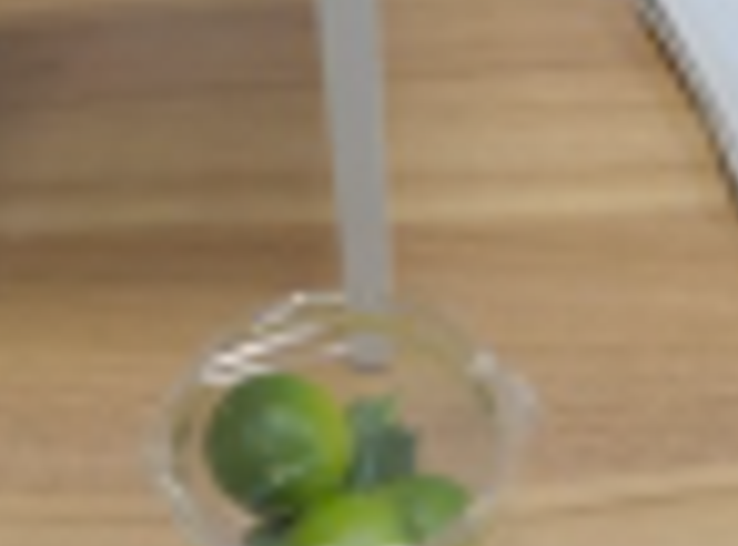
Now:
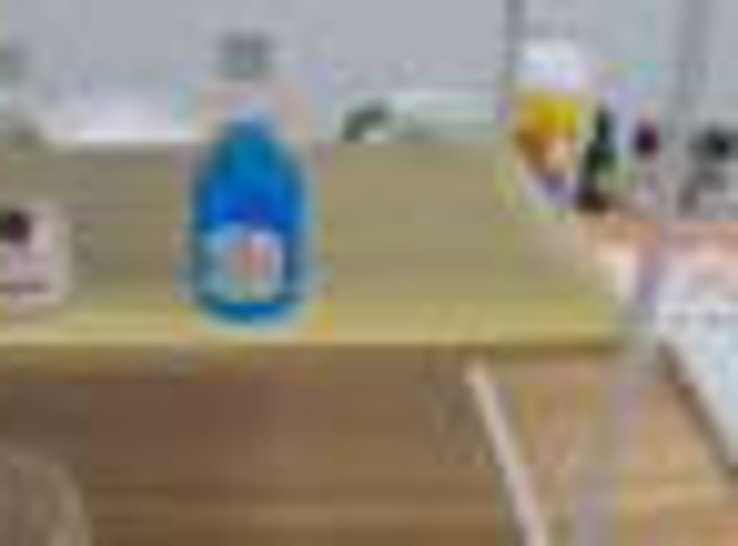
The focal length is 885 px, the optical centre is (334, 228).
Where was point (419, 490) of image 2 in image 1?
[211, 179]
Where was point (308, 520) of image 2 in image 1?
[42, 224]
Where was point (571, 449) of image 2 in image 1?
[467, 125]
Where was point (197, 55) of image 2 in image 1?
out of view
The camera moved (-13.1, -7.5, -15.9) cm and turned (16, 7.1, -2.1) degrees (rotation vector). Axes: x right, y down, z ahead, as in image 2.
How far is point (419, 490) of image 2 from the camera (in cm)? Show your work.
Match in image 1: (211, 179)
Lens distortion: too large to triangulate
Depth by eye ≈ 46.6 cm
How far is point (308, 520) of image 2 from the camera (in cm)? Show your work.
Match in image 1: (42, 224)
Lens distortion: too large to triangulate
Depth by eye ≈ 44.4 cm
